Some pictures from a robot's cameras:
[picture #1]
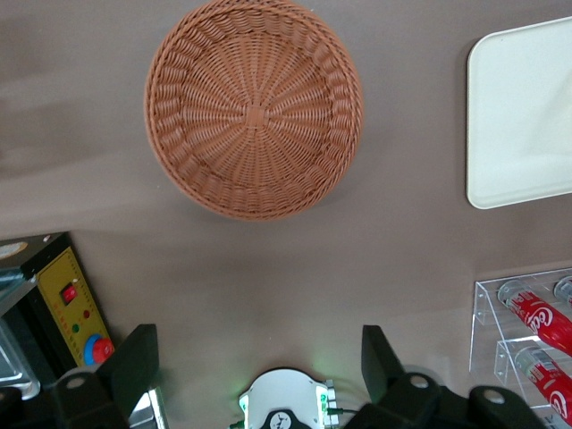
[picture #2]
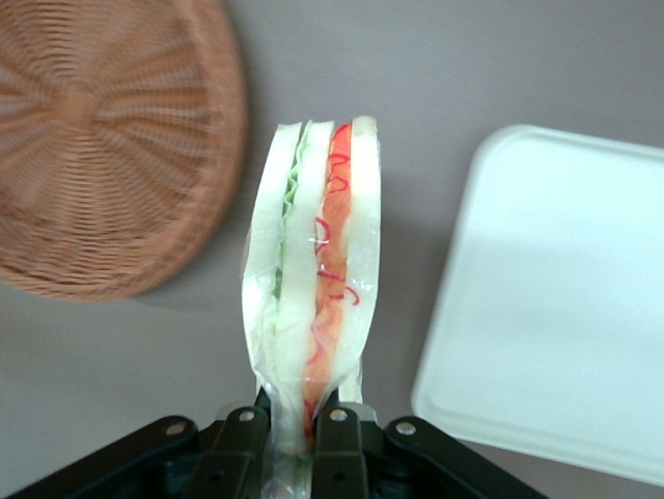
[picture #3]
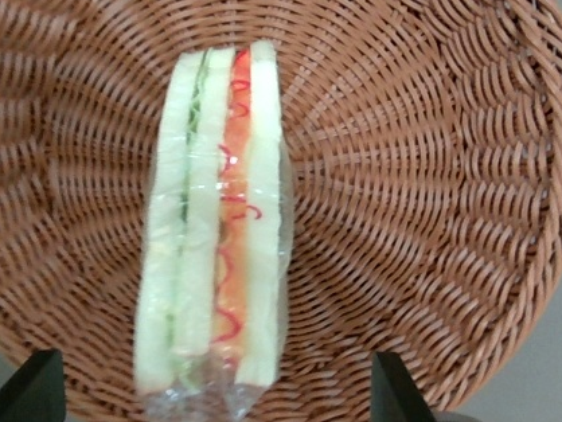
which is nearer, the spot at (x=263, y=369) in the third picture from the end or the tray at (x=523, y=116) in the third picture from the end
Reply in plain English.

the tray at (x=523, y=116) in the third picture from the end

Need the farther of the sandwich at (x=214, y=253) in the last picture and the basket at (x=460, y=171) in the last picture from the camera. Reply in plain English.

I'd go with the basket.

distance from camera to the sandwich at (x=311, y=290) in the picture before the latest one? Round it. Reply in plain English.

Roughly 13 cm from the viewpoint.

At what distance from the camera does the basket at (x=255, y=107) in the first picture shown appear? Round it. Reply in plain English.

Around 50 cm.

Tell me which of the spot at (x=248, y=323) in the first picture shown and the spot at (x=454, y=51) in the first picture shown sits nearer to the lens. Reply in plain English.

The spot at (x=454, y=51) in the first picture shown, I think.

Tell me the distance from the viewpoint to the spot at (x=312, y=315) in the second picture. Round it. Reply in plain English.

I'd say 13 cm.

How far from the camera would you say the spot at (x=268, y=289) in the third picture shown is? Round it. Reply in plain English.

Its depth is about 18 cm.

